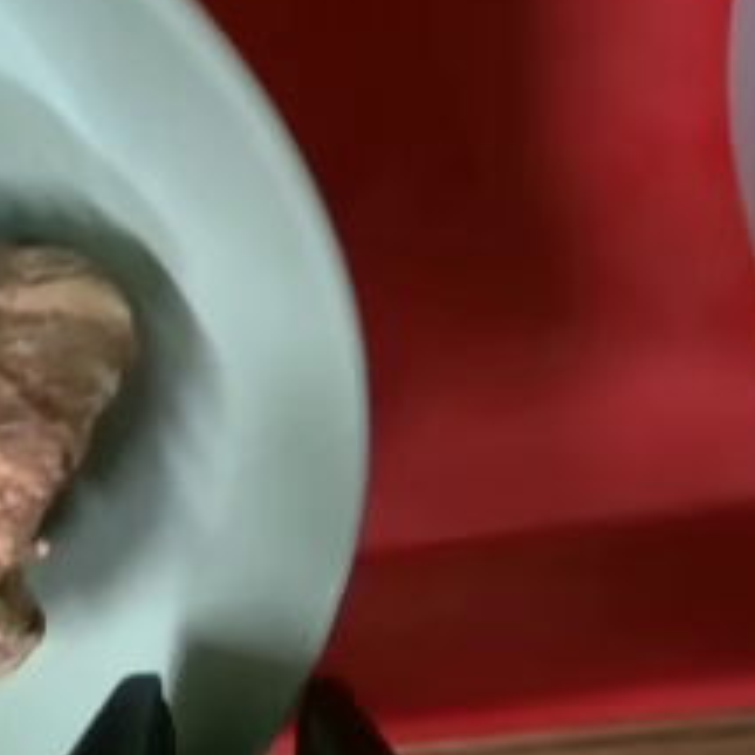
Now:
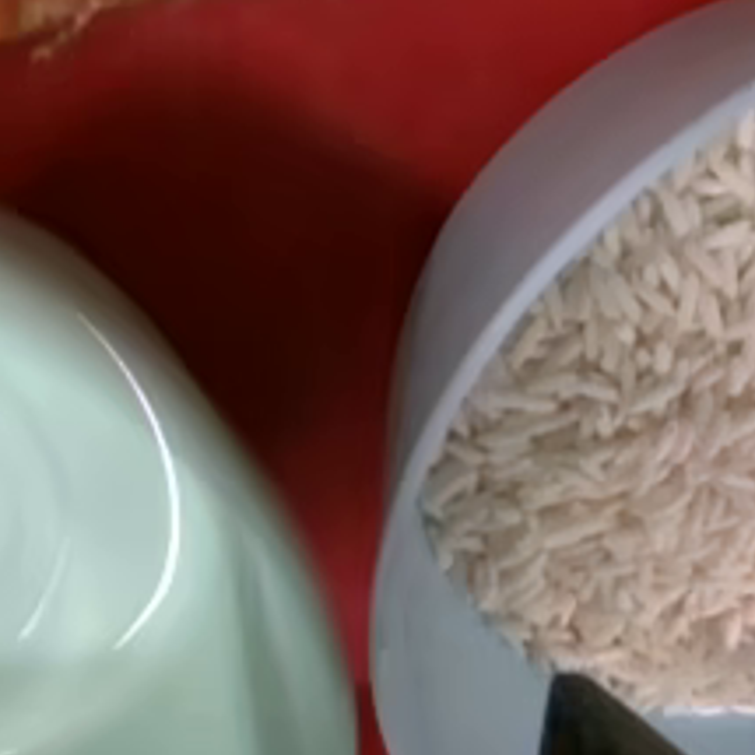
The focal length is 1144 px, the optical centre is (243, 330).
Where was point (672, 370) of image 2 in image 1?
out of view
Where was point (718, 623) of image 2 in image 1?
out of view
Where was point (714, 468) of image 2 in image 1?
out of view
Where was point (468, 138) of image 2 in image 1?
out of view
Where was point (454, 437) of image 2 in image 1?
out of view
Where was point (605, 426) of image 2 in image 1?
out of view
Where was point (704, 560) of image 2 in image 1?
out of view
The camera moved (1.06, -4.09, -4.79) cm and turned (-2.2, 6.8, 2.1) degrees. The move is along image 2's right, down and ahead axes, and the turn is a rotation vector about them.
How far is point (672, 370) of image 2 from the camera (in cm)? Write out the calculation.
Match in image 1: out of view, so can't triangulate
Depth by eye ~ 13.7 cm
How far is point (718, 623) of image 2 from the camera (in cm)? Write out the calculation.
Match in image 1: out of view, so can't triangulate
Depth by eye ~ 15.3 cm
